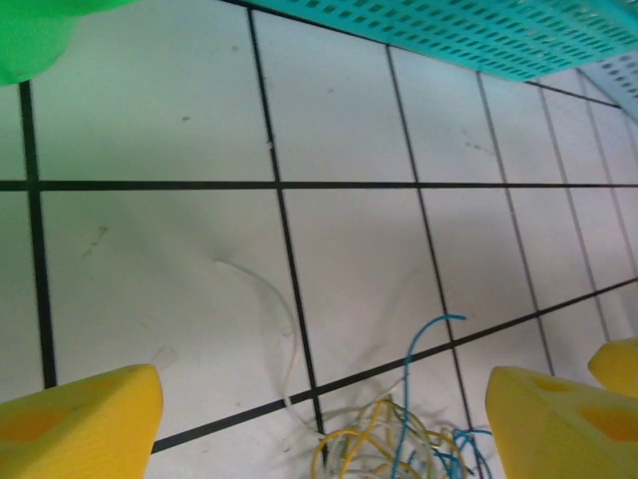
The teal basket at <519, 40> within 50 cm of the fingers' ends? Yep
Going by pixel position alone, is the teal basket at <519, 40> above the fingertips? Yep
